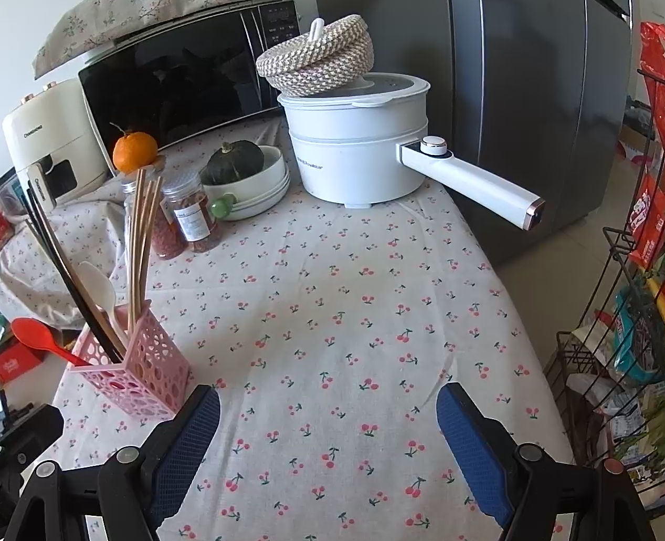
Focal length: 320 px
more remote of the point at <253, 250> and the point at <221, 516>: The point at <253, 250>
the point at <351, 184> camera distance: 47 cm
camera-to-point at <472, 509> distance: 18 cm
distance camera to the point at <189, 323>: 37 cm
